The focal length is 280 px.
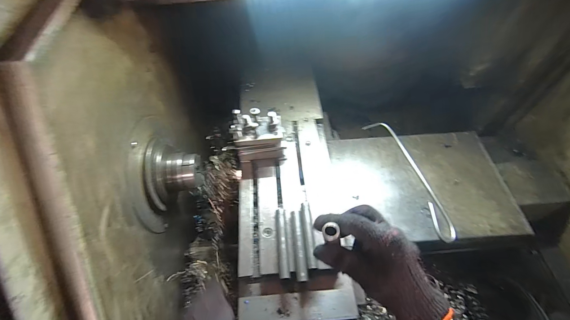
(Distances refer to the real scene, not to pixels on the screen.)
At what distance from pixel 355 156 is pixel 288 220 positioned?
0.290m

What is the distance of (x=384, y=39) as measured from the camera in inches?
40.28

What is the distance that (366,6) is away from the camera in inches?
38.67

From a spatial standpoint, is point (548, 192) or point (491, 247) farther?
point (548, 192)

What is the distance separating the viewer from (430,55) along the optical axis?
37.39 inches

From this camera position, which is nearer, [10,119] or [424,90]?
[10,119]

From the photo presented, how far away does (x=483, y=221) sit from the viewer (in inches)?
24.56

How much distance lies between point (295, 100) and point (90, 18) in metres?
0.467

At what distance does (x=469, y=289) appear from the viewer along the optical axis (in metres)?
0.642

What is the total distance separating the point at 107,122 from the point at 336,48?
36.81 inches

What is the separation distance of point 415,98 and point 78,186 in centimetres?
105.6

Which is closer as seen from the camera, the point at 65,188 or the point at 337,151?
the point at 65,188

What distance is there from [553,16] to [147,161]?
3.173ft

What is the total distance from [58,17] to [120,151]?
197mm

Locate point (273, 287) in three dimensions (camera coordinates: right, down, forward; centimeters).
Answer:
(-2.0, 22.8, 49.8)

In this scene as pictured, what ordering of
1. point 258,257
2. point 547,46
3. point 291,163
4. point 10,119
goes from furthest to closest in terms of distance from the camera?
point 547,46, point 291,163, point 258,257, point 10,119

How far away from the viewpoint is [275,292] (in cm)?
49.4

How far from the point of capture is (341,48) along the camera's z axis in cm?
111.1

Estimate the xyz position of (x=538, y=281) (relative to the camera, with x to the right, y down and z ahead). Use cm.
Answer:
(63.4, 30.6, 70.0)

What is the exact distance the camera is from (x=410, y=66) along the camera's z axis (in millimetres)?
1014

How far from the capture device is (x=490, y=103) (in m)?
0.851

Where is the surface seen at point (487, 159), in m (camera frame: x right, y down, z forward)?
(0.522, -0.001, 0.722)

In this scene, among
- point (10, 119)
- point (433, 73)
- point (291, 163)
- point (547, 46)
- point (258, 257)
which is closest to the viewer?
point (10, 119)
